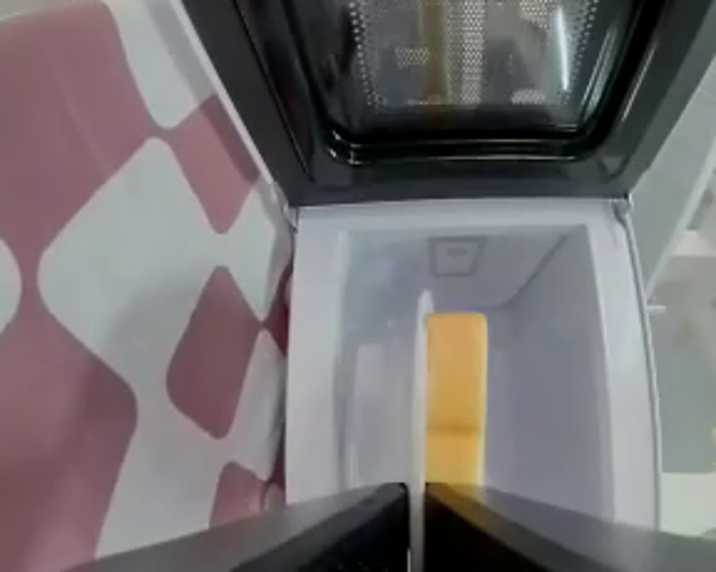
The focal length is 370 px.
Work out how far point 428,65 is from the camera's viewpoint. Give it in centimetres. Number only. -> 16.7
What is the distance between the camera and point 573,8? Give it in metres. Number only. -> 0.123
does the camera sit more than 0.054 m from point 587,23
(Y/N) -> Y.
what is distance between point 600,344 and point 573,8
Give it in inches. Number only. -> 7.4
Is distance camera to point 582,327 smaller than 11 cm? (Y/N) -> N.
